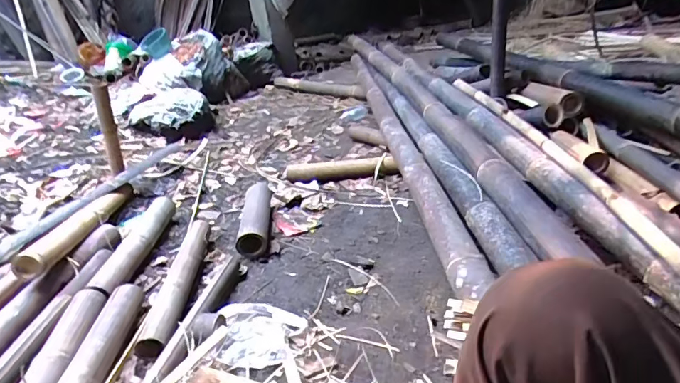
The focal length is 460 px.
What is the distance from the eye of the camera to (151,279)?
4.105ft

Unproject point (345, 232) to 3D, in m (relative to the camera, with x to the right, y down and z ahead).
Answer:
(0.016, 0.121, 1.374)

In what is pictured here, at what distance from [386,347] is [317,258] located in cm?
37.1

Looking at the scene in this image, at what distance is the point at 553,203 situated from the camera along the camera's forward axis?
1.151m

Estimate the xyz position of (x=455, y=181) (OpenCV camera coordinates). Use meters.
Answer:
(0.315, -0.026, 1.266)

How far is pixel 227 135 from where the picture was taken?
7.584 ft

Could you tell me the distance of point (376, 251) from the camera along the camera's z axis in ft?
4.154

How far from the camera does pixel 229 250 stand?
1.327 m

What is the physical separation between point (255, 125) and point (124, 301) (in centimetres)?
149.5

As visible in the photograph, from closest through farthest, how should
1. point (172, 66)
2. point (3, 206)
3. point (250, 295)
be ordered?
point (250, 295) < point (3, 206) < point (172, 66)

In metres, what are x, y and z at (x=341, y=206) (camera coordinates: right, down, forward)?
(0.004, 0.050, 1.527)

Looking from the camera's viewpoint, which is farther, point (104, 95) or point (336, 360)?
point (104, 95)

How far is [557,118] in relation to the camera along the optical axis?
1.427 meters

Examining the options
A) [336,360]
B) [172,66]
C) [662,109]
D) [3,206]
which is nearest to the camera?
[336,360]

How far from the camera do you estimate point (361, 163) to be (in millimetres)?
1705

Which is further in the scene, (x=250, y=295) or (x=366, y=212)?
(x=366, y=212)

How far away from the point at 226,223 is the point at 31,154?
1093 millimetres

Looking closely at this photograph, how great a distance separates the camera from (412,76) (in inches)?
81.57

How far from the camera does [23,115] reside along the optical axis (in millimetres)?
2267

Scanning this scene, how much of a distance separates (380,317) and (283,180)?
2.557 ft

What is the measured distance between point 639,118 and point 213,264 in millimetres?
1292

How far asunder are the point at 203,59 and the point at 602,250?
91.97 inches

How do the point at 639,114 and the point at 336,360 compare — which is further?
the point at 639,114
